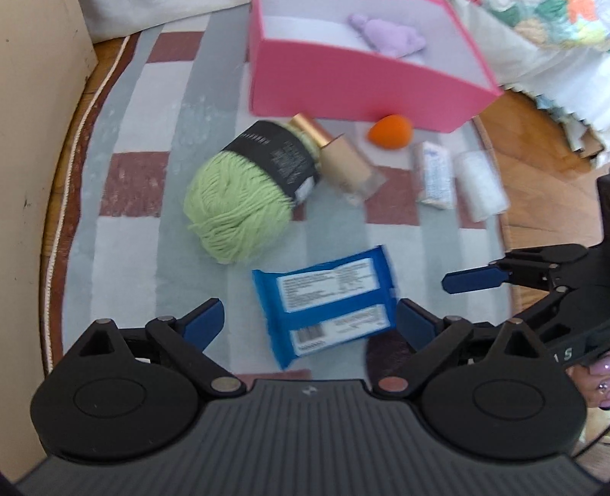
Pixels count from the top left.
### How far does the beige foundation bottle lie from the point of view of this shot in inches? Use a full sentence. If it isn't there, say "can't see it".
From the lens, the beige foundation bottle is about 10.1 inches away.

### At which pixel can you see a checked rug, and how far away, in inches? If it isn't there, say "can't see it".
(133,213), 8.9 inches

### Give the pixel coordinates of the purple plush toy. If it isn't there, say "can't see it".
(388,34)

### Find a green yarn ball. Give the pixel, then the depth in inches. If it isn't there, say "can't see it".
(236,202), 7.3 inches

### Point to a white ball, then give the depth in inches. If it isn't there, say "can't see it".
can't see it

